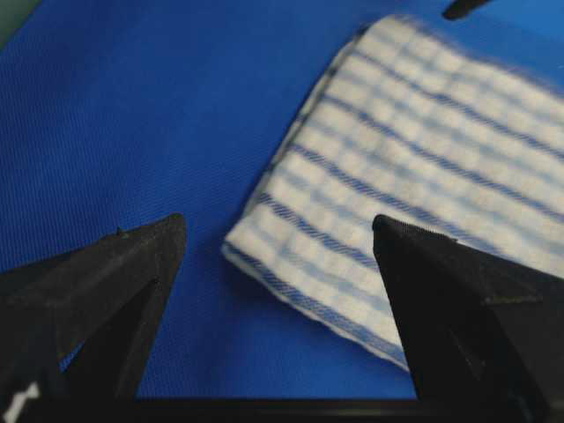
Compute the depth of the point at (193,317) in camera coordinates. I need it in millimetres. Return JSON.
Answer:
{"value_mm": 206}
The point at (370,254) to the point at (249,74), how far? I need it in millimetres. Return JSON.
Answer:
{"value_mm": 96}
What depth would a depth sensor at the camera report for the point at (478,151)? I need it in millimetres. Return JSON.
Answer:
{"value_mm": 232}
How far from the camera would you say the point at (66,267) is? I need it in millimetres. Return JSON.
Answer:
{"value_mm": 111}
